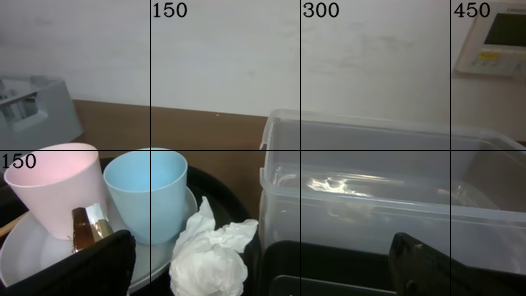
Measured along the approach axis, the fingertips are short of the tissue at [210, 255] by 98 mm.
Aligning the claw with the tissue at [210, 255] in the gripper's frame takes 44 mm to the left and 109 mm down.
